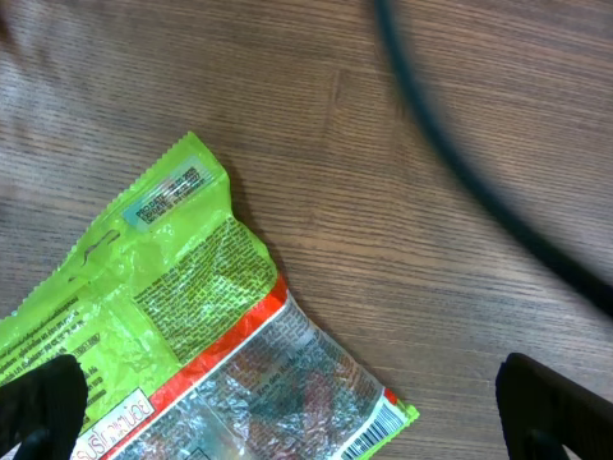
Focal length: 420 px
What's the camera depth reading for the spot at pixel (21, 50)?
Around 19.1 cm.
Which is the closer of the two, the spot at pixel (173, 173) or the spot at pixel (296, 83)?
The spot at pixel (173, 173).
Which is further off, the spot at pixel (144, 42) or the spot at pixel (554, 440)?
The spot at pixel (144, 42).
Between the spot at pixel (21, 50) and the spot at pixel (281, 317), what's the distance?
Around 17.6 cm.
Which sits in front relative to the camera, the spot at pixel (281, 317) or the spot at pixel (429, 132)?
The spot at pixel (281, 317).
